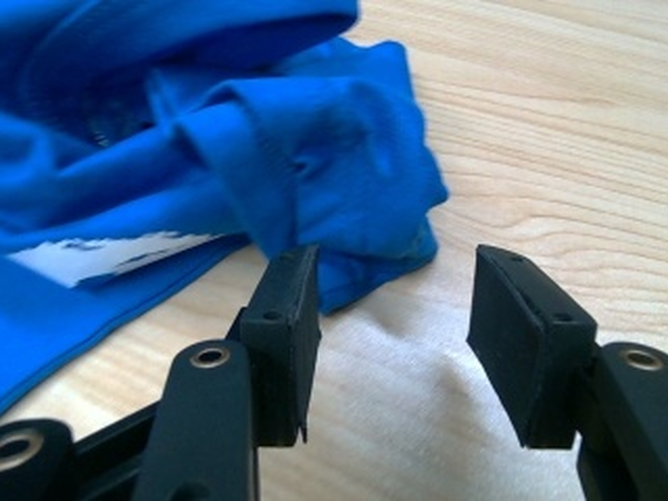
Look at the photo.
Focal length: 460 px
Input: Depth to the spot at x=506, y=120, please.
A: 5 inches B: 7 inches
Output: B
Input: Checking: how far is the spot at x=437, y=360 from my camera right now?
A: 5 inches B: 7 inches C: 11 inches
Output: A
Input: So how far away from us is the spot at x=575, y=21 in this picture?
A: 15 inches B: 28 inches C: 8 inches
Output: C
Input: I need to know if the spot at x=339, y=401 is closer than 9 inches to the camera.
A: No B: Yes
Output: B
